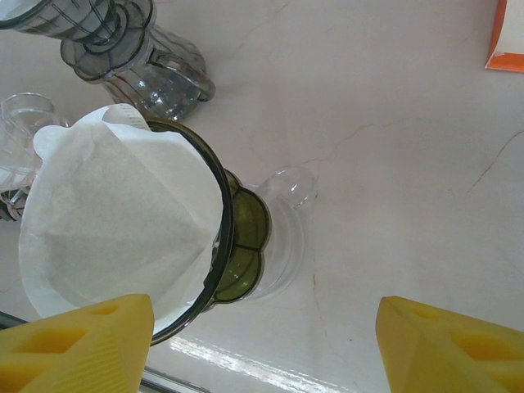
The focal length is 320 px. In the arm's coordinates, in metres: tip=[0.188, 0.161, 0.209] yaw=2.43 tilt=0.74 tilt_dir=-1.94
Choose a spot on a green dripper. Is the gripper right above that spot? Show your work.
Green dripper: pixel (244, 246)
Going straight down, the gripper lands at: (329, 283)
Offset right in the picture ≈ -0.043 m
Offset up in the picture ≈ 0.026 m
Picture right, in the arm's axes = (cos(yaw), sin(yaw)) = (cos(2.43), sin(2.43)) = (-0.757, 0.653)
Picture up, in the arm's axes = (-sin(yaw), cos(yaw)) = (-0.653, -0.757)
Move = offset right * picture right + offset up * picture up = -0.043 * (-0.757, 0.653) + 0.026 * (-0.653, -0.757) = (0.016, -0.048) m
Goal = tip + move = (0.188, 0.161) + (0.016, -0.048) = (0.204, 0.113) m
Distance to move = sqrt(0.016^2 + (-0.048)^2) = 0.051 m
Lined up (within 0.02 m)? 0.051 >= 0.02, so no
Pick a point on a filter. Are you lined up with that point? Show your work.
Filter: pixel (115, 221)
Going straight down, the gripper lands at: (329, 283)
Offset right in the picture ≈ -0.104 m
Offset up in the picture ≈ 0.037 m
Picture right, in the arm's axes = (cos(yaw), sin(yaw)) = (cos(2.43), sin(2.43)) = (-0.757, 0.653)
Picture up, in the arm's axes = (-sin(yaw), cos(yaw)) = (-0.653, -0.757)
Move = offset right * picture right + offset up * picture up = -0.104 * (-0.757, 0.653) + 0.037 * (-0.653, -0.757) = (0.055, -0.096) m
Goal = tip + move = (0.188, 0.161) + (0.055, -0.096) = (0.243, 0.065) m
Distance to move = sqrt(0.055^2 + (-0.096)^2) = 0.111 m
Lined up (within 0.02 m)? 0.111 >= 0.02, so no
